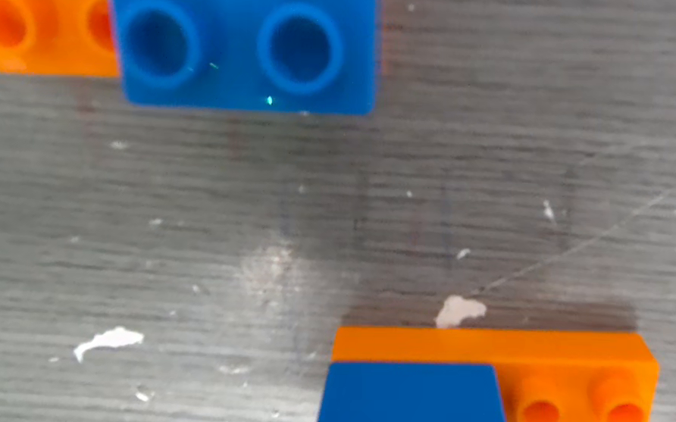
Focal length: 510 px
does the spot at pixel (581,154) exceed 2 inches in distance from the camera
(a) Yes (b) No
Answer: a
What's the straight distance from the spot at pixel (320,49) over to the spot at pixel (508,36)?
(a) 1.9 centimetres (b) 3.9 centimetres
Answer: b
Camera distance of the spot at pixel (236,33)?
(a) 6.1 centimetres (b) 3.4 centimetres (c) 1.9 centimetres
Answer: a
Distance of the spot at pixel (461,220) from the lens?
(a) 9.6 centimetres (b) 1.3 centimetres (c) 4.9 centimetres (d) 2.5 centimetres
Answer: a
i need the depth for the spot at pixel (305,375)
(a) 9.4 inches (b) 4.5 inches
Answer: b
